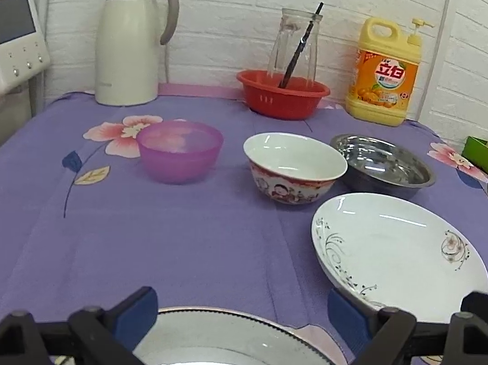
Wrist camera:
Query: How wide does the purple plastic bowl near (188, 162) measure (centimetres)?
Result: About 8.5 cm.
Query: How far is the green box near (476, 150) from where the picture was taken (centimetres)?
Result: It's about 85.1 cm away.
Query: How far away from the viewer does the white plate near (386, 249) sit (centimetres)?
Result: Its depth is about 31.6 cm.
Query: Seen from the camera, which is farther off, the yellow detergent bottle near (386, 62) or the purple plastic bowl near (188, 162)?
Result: Looks like the yellow detergent bottle.
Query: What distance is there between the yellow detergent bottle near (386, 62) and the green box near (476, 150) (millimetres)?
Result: Close to 475 mm.
